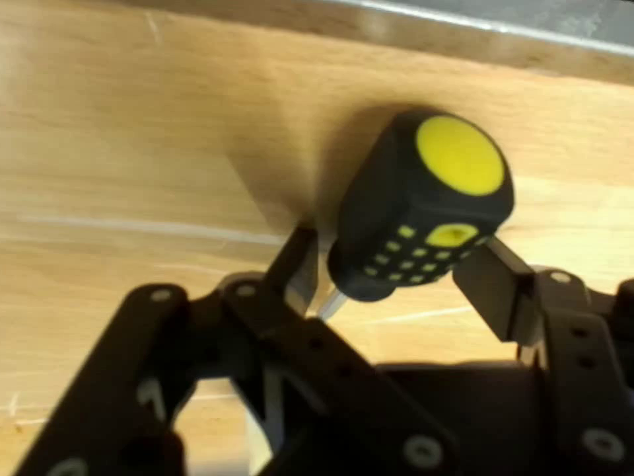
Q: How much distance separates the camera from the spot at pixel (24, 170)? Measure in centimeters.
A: Approx. 13.7 cm.
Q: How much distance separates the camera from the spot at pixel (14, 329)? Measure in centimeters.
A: Approx. 19.5 cm.
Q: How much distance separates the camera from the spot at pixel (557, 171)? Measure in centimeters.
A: Approx. 15.7 cm.
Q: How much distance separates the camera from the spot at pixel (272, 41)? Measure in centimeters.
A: Approx. 11.6 cm.
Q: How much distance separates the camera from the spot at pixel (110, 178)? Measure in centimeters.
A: Approx. 14.3 cm.
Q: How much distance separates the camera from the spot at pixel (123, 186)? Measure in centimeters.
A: Approx. 14.5 cm.
